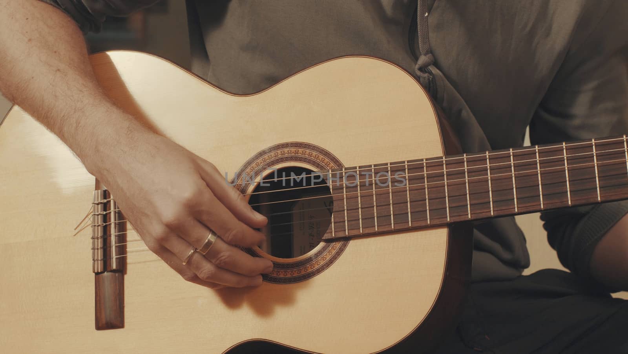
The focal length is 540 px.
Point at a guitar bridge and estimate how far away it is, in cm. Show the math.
Location: (108, 260)
Opposite edges: (105, 189), (110, 328)
Apparent span = √((110 − 105)² + (328 − 189)²) = 139 px
Real span ≈ 12.9 cm
Depth = focal length × real span / apparent span = 540 × 12.9 / 139 = 50.1 cm
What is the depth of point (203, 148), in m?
0.514
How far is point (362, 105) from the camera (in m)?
0.490
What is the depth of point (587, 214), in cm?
62.0
